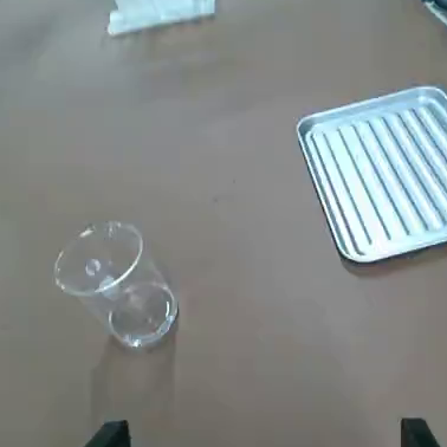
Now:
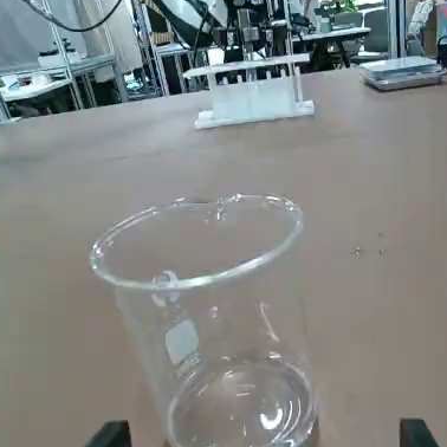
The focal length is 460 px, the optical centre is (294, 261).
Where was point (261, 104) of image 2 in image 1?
[166, 0]
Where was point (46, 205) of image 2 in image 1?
[0, 145]
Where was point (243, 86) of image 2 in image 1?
out of view
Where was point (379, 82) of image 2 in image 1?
out of view
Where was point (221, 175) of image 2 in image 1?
[133, 107]
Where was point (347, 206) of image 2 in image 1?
[219, 149]
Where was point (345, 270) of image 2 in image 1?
[208, 213]
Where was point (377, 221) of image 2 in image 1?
[236, 166]
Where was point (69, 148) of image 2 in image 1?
out of view
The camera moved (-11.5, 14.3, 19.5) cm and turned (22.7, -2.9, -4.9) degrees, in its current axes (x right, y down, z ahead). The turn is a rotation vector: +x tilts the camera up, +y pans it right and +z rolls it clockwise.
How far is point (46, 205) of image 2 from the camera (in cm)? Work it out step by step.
In image 1: (0, 145)
Lens distortion: small
Corrected for the turn = (0, 145) rotated by (-22.7, 2.9, 4.9) degrees = (42, 308)
Parallax in y = 308 - 205 = 103 px
Pixels from centre = 308 - 261 = 47 px
Depth = (focal length * move down - pixels from centre * move ahead) / parallax = (460 * 14.3 - 47 * 19.5) / 103 = (6578 - 916.5) / 103 = 5661.5 / 103 = 55.0 cm
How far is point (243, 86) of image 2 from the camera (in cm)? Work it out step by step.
In image 1: out of view, so can't triangulate
Depth by eye ~ 82.7 cm
